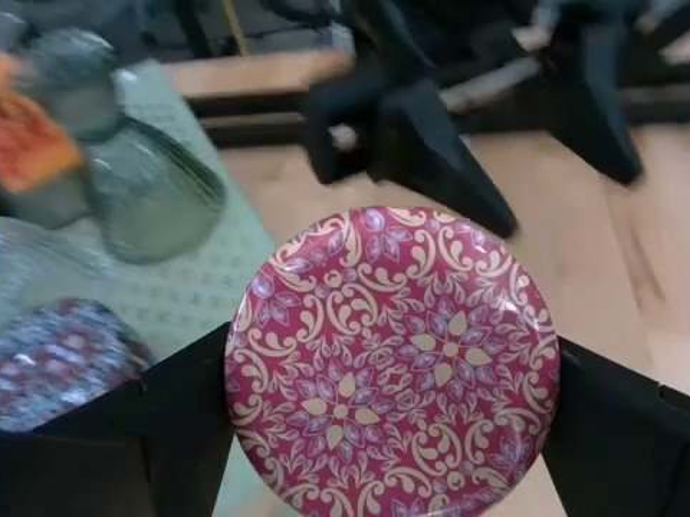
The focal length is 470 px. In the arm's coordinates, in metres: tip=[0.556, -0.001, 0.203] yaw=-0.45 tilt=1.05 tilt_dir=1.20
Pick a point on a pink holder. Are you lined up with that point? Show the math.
Pink holder: pixel (393, 364)
Where the gripper would land if lowered straight down: (379, 344)
Offset right in the image ~ 0.003 m
Offset up in the image ~ -0.015 m
Image right, in the arm's axes = (cos(yaw), sin(yaw)) = (cos(-0.45), sin(-0.45)) = (0.900, -0.435)
Image up, in the arm's axes = (-sin(yaw), cos(yaw)) = (0.435, 0.900)
Move = offset right * image right + offset up * image up = 0.003 * (0.900, -0.435) + (-0.015) * (0.435, 0.900) = (-0.004, -0.015) m
New position = tip + move = (0.556, -0.001) + (-0.004, -0.015) = (0.552, -0.016) m
Length of the move = sqrt((-0.004)**2 + (-0.015)**2) = 0.016 m
Lined up (within 0.02 m)? 0.016 < 0.02, so yes
